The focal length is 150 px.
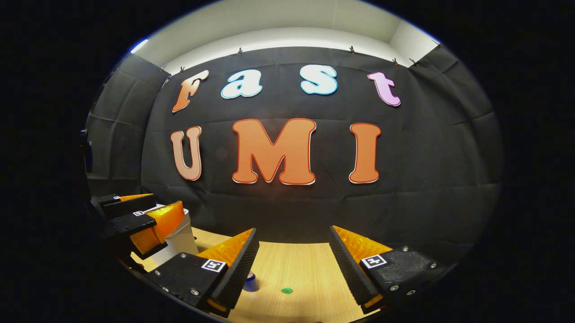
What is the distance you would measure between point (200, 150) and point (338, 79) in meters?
0.812

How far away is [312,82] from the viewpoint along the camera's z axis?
577 millimetres

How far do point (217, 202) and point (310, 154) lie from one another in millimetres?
518

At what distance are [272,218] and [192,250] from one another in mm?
399

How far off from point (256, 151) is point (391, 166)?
24.85 inches

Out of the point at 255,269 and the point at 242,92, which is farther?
the point at 242,92

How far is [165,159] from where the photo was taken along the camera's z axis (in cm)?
63.7

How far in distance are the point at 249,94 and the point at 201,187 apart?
1.939 ft

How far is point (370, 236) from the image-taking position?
58.5 centimetres

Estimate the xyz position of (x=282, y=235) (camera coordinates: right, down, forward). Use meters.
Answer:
(-0.024, 0.391, 0.626)

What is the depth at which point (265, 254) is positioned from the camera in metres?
0.532

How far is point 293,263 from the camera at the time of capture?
0.470 m

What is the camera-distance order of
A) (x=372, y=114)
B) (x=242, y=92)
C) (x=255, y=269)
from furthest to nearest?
(x=242, y=92) > (x=372, y=114) > (x=255, y=269)

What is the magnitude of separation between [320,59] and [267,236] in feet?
3.662

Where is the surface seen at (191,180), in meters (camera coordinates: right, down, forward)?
(-0.517, 0.088, 0.637)

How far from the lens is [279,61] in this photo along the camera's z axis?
0.599m

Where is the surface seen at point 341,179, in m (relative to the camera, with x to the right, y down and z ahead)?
(0.229, 0.068, 0.575)

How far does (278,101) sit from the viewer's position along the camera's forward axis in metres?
0.593

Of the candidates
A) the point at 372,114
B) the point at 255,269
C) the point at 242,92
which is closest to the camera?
the point at 255,269

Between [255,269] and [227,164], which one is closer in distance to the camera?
[255,269]

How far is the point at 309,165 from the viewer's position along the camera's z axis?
0.580 m

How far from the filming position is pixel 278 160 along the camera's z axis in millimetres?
590
